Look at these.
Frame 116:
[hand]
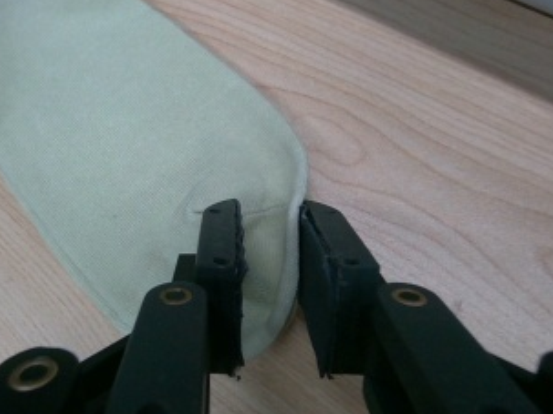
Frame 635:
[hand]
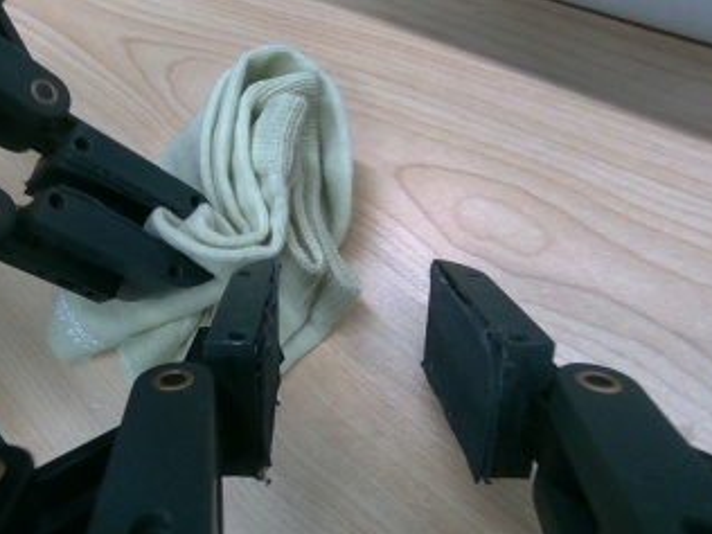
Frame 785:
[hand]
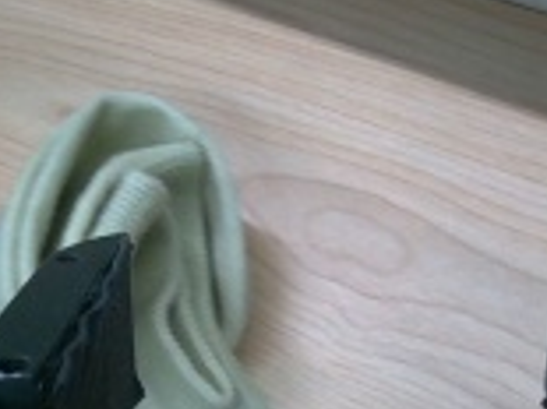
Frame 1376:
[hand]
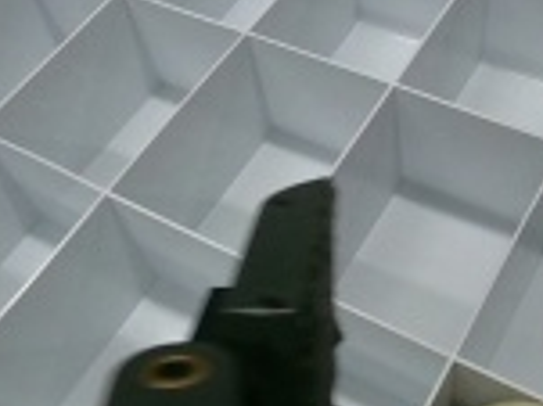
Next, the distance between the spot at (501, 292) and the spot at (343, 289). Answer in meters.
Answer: roughly 0.068 metres
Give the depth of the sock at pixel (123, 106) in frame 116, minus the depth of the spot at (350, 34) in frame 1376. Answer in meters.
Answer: -0.226 metres
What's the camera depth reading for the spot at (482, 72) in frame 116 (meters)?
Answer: roughly 0.127 metres
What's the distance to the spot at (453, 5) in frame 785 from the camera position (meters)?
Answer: roughly 0.188 metres
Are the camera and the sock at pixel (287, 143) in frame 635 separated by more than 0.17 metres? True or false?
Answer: false
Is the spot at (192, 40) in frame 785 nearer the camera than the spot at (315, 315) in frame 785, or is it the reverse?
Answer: the spot at (315, 315) in frame 785
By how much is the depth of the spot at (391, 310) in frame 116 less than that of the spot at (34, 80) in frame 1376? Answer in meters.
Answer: 0.228 metres
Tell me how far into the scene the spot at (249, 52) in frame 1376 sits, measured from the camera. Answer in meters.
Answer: roughly 0.290 metres
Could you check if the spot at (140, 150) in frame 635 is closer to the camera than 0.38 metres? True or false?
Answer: true
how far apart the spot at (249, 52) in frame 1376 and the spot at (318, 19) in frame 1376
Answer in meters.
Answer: roughly 0.051 metres
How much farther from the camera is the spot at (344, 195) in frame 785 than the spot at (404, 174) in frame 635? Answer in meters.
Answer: 0.033 metres
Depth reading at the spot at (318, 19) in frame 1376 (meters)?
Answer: roughly 0.327 metres
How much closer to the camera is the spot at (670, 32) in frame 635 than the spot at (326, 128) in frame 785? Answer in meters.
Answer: 0.044 metres
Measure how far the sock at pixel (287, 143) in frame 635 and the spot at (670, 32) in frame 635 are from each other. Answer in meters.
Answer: roughly 0.109 metres
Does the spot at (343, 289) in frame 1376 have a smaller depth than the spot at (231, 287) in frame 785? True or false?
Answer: false
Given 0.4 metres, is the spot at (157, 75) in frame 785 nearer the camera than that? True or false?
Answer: true
